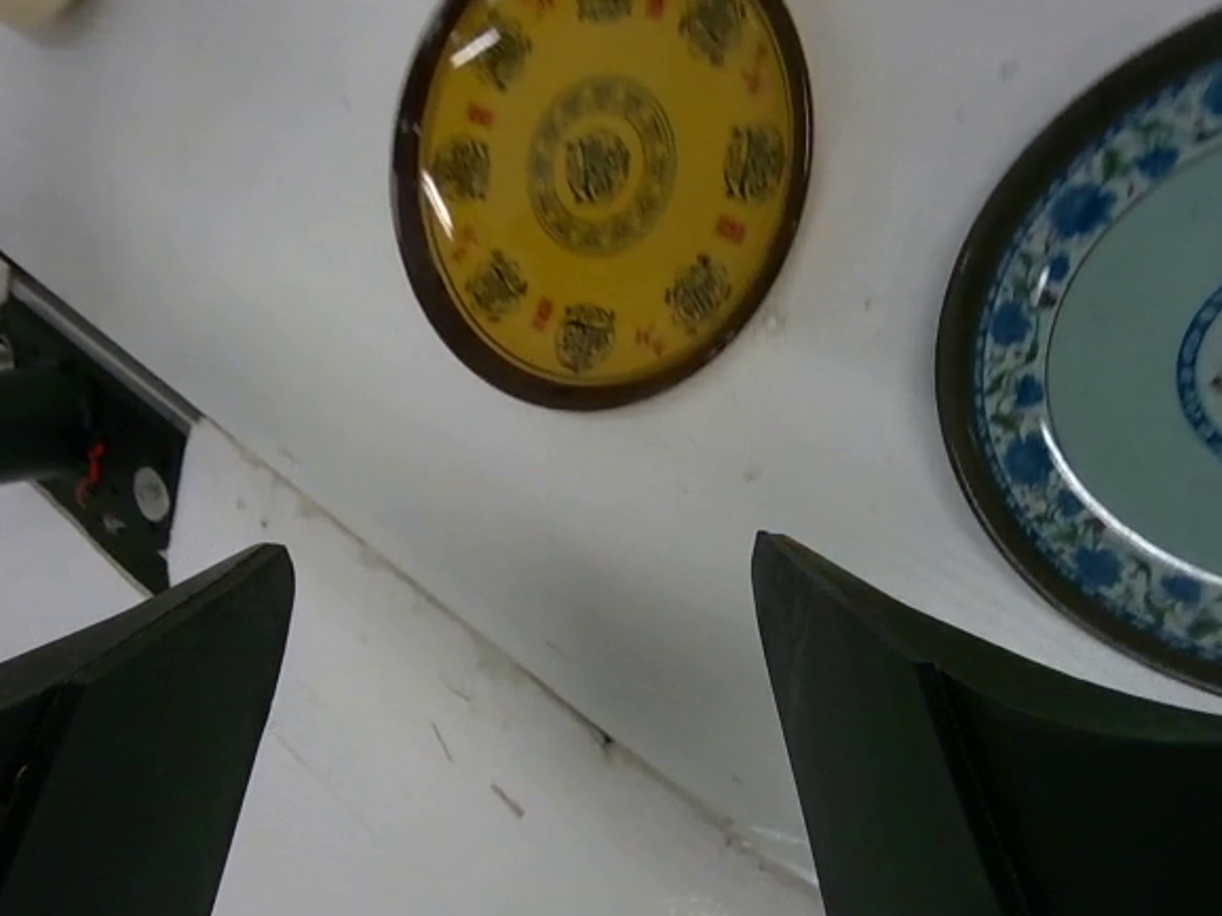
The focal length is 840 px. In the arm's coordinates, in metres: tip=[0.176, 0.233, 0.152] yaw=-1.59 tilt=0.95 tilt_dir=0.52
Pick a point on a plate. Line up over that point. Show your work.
Plate: at (600, 153)
Spot straight below the gripper: (776, 475)
Gap right in the picture ≈ -0.056 m
Gap up in the picture ≈ 0.100 m
Picture right, in the arm's axes = (cos(yaw), sin(yaw)) = (cos(-1.59), sin(-1.59)) = (-0.019, -1.000)
Picture up, in the arm's axes = (-sin(yaw), cos(yaw)) = (1.000, -0.019)
Move = gap right × picture right + gap up × picture up = -0.056 × (-0.019, -1.000) + 0.100 × (1.000, -0.019) = (0.101, 0.054) m
Goal = tip + move = (0.176, 0.233) + (0.101, 0.054) = (0.277, 0.287) m
Length of the move = √(0.101² + 0.054²) = 0.115 m
Lined up before moving (within 0.02 m)? 0.115 ≥ 0.02, so no
